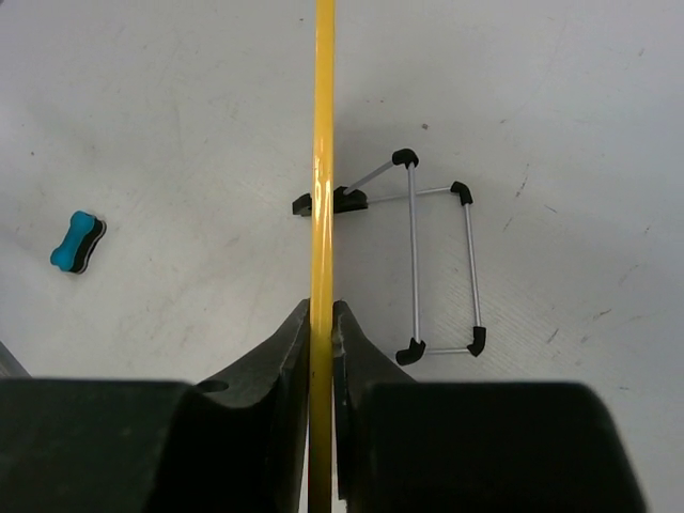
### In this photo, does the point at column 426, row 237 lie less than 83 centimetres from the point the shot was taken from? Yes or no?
Yes

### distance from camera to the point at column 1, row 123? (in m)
0.597

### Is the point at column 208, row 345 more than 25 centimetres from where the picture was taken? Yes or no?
Yes

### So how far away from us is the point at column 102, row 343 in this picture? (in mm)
477

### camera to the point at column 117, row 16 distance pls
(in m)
0.574

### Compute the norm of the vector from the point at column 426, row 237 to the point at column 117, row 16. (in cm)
53.6

